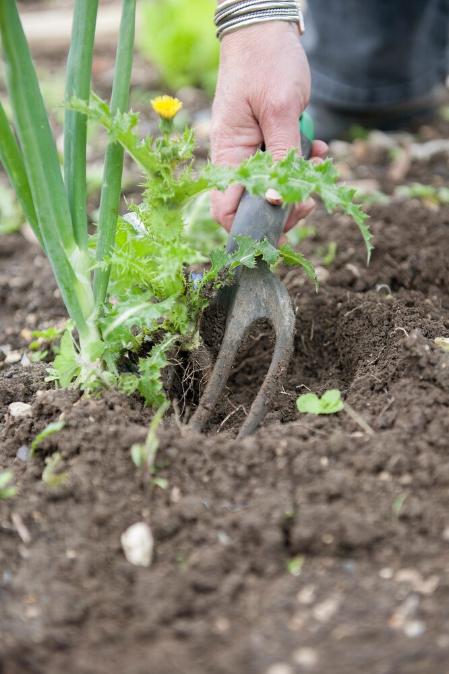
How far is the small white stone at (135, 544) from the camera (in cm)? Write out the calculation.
Edges: (137, 522), (137, 566)
True span ≈ 2.5 cm
Span in pixels = 566 - 522 = 44 px
Focal length ≈ 1530 px
Distance = focal length * true span / span in pixels = 1530 * 2.5 / 44 = 86.9 cm
